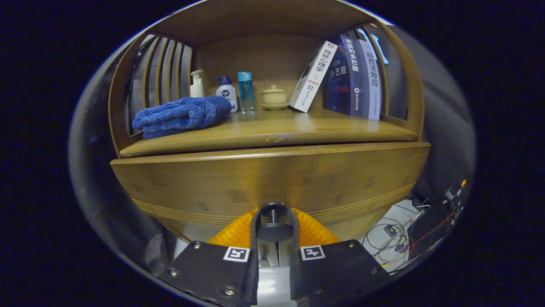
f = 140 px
Q1. Does the spot at 158,150 lie beyond 2 inches of the camera?
A1. yes

Q2. Depth of the spot at 362,136 from the viewer (inches)?
A2. That's 5.4 inches.

Q3. Not the pixel distance, the real one: how far is the spot at 204,73 from the spot at 276,103 (inches)?
A3. The distance is about 12.6 inches.

Q4. Give an estimate of the distance between the spot at 248,160 and the spot at 254,183. (Unit: inches)
A4. I'd say 1.1 inches.

Q5. is the camera less than 8 inches away from the spot at 248,160
A5. yes

